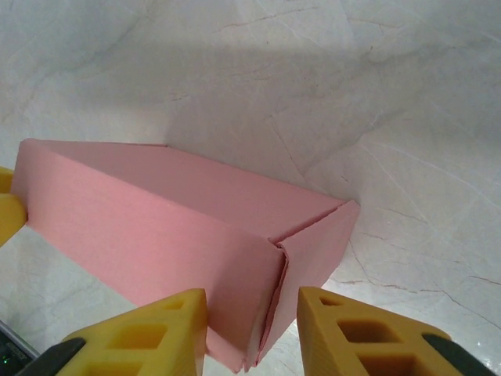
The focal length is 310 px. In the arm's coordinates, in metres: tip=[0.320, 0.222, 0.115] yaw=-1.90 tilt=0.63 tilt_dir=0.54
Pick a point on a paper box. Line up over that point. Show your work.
Paper box: pixel (162, 221)
Spot straight below the gripper: (251, 305)
Gap right in the image ~ -0.036 m
Gap up in the image ~ 0.024 m
Image right, in the arm's axes = (cos(yaw), sin(yaw)) = (cos(-1.90), sin(-1.90)) = (-0.323, -0.946)
Image up, in the arm's axes = (-sin(yaw), cos(yaw)) = (0.946, -0.323)
Move = gap right * image right + gap up * image up = -0.036 * (-0.323, -0.946) + 0.024 * (0.946, -0.323) = (0.034, 0.026) m
New position = tip + move = (0.320, 0.222) + (0.034, 0.026) = (0.354, 0.248) m
Length of the move = sqrt(0.034**2 + 0.026**2) = 0.043 m
Lined up before moving (within 0.02 m)? 0.043 >= 0.02, so no
